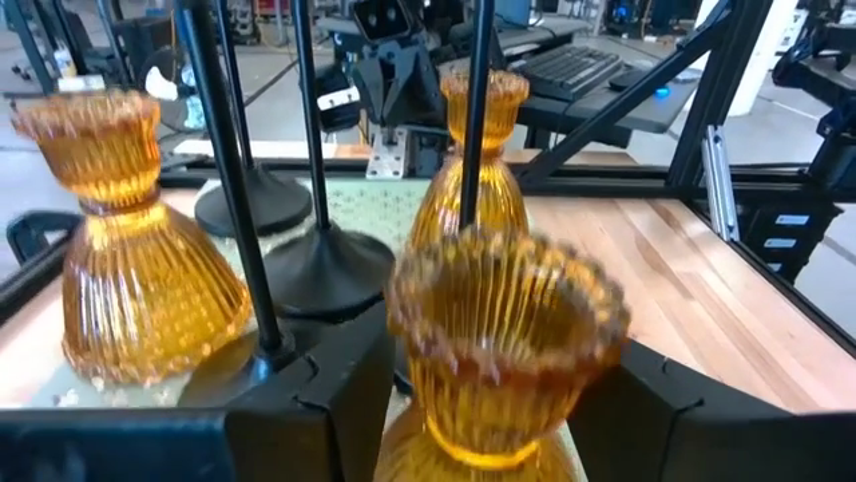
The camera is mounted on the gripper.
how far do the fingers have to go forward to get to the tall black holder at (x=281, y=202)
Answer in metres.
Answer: 0.164 metres
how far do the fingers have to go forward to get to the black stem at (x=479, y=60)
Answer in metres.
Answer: 0.038 metres
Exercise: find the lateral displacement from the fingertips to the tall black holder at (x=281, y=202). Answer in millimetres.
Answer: left by 104 millimetres
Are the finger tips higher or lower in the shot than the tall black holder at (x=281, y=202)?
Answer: lower
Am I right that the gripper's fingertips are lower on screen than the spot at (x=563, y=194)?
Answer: yes
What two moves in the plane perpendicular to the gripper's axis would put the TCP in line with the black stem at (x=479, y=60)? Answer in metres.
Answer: right by 0.003 metres; up by 0.063 metres
